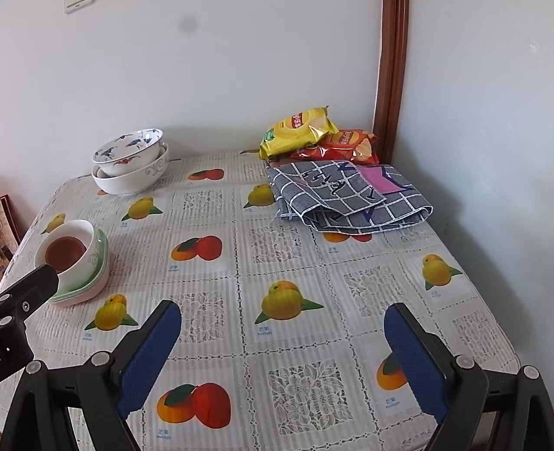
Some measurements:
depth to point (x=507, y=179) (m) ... 0.357
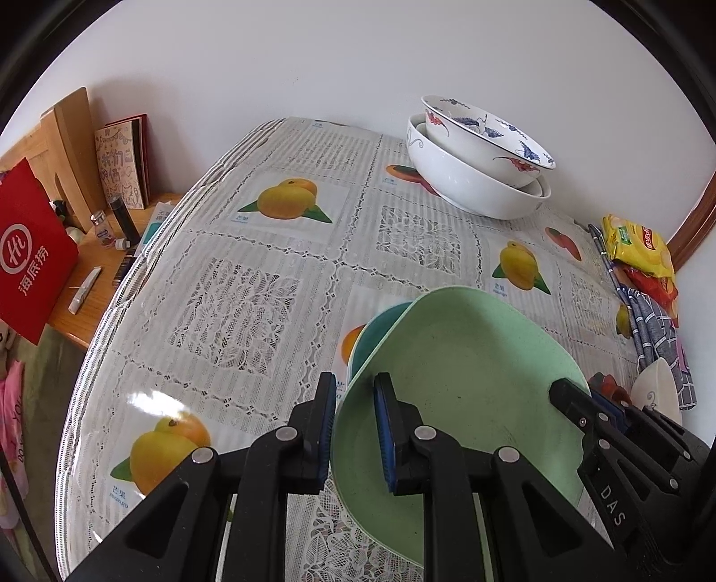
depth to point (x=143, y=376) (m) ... 0.141
